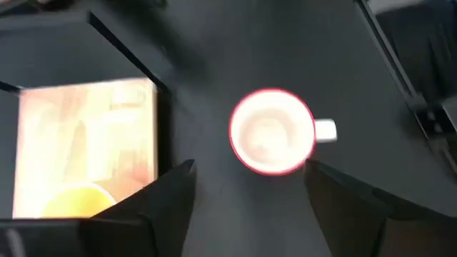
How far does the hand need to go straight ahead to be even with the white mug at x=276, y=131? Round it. roughly 0.12 meters
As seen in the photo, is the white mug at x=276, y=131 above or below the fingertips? above
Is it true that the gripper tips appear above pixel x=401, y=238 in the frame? yes
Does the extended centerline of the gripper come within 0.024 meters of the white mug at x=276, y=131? no
